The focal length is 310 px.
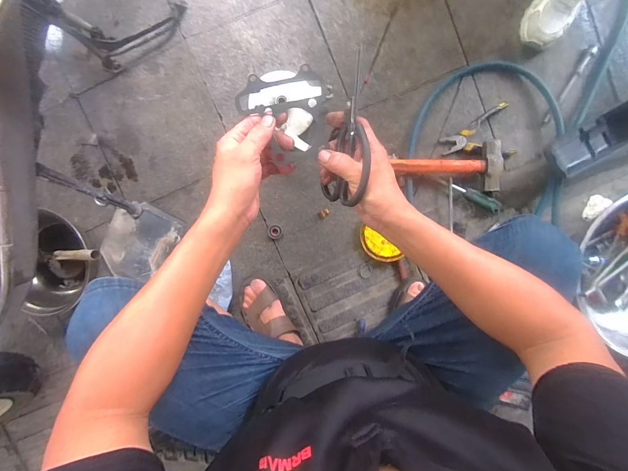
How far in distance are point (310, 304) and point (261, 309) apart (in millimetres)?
118

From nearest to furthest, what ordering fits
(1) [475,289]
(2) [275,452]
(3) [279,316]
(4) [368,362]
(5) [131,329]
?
(2) [275,452] → (5) [131,329] → (1) [475,289] → (4) [368,362] → (3) [279,316]

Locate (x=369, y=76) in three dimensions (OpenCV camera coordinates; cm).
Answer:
(13.1, -37.4, 71.9)

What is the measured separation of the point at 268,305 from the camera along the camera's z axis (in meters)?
0.686

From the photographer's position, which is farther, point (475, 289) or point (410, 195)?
point (410, 195)

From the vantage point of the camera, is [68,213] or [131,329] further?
[68,213]

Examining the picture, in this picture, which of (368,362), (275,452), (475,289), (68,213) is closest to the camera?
(275,452)

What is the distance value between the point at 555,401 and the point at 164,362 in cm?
37.7

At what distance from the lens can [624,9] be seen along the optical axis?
69.8cm

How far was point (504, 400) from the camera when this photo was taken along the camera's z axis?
40.2cm

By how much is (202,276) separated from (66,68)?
72.6 centimetres

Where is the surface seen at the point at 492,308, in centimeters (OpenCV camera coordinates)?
(20.2, 8.3, 34.6)

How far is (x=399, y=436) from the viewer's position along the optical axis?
0.249 m

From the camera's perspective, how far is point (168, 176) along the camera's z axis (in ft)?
2.397

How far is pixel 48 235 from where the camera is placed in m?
0.739

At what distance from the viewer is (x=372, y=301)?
29.46 inches

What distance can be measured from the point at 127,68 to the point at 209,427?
2.484 ft

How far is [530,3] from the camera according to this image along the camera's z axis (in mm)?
688

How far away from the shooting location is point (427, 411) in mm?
271

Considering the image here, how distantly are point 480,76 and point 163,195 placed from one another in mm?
808

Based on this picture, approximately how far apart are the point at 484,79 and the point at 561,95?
180 mm

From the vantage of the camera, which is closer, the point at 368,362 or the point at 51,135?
the point at 368,362

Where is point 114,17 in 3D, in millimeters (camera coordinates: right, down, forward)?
(-438, -479, 672)
